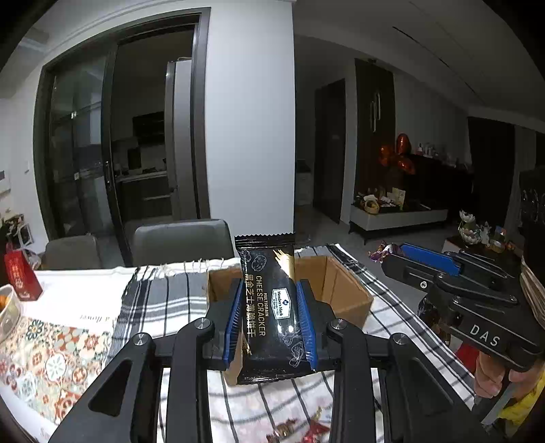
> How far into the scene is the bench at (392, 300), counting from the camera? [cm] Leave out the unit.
45
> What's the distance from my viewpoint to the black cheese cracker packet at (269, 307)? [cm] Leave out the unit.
11
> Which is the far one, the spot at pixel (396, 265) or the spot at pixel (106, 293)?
spot at pixel (106, 293)
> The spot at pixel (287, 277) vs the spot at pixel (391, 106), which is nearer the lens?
spot at pixel (287, 277)
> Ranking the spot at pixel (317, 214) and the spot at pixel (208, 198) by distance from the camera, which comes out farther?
spot at pixel (317, 214)
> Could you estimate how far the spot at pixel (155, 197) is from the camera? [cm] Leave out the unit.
297
